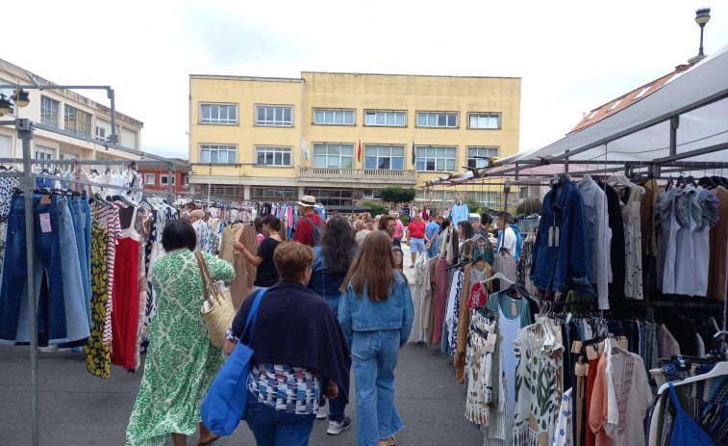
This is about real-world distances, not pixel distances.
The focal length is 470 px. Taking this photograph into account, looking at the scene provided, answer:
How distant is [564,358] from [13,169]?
7.09 m

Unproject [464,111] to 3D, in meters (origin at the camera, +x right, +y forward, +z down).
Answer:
(7.26, 33.81, -8.03)

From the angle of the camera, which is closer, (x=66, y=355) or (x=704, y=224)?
(x=704, y=224)

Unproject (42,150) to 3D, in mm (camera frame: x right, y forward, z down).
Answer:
(-16818, 24609, -3776)

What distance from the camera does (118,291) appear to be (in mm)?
4582

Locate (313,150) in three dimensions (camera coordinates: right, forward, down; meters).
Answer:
(-3.67, 34.53, -5.30)

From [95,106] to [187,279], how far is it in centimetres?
3005

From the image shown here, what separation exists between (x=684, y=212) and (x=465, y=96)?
104 ft

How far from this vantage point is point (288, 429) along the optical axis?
257cm

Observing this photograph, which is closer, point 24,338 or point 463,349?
point 24,338

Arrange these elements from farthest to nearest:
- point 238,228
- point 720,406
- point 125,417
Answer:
point 238,228, point 125,417, point 720,406

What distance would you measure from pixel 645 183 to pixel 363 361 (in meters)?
2.76

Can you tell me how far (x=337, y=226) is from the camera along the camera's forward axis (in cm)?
436

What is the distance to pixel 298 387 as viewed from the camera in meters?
2.52

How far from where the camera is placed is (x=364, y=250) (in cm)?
362

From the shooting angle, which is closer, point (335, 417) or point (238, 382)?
point (238, 382)

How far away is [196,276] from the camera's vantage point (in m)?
3.51

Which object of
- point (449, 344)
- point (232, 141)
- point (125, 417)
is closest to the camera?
point (125, 417)

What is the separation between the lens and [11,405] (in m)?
4.50

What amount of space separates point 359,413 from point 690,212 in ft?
9.80

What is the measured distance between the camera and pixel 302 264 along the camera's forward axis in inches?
106

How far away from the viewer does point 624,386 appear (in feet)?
9.30

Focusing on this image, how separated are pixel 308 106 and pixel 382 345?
104 feet
